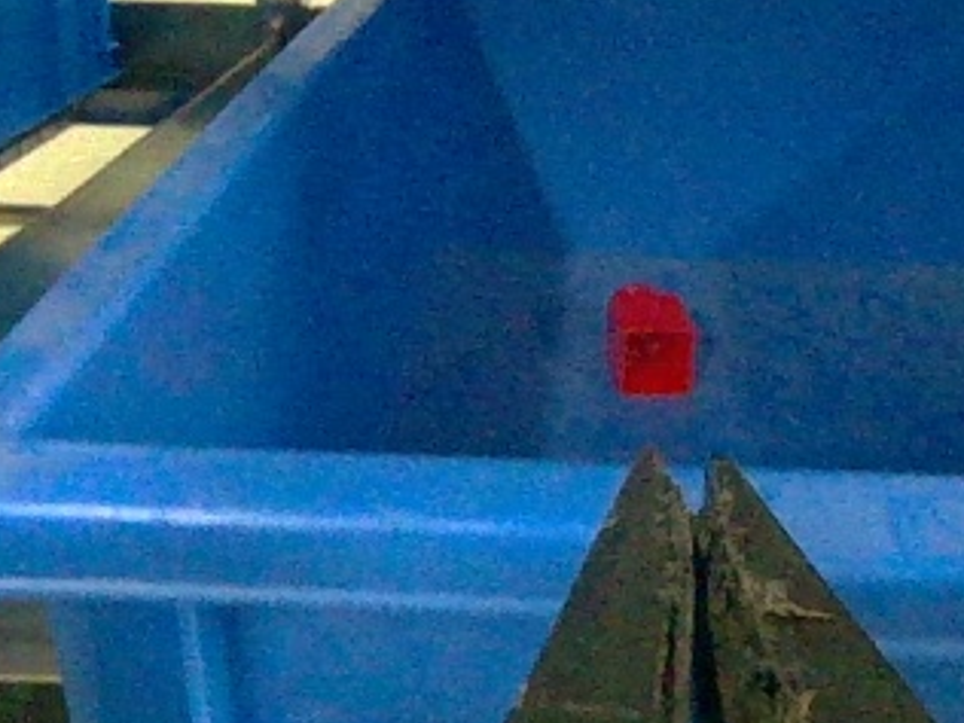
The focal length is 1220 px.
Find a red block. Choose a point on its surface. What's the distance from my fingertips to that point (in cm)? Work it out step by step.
Where the fingertips would meet: pixel (674, 489), depth ≈ 10.1 cm
Red block: pixel (654, 340), depth ≈ 53.2 cm
Forward = object depth - fingertip depth = 53.2 - 10.1 = 43.1 cm
Right of the fingertips ≈ 2.9 cm
Down from the fingertips ≈ 3.3 cm
Distance = √(forward² + right² + down²) = √(43.1² + 2.9² + 3.3²) = 43.3 cm
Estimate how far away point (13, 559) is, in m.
0.17
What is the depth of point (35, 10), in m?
0.92
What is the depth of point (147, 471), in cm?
17.8
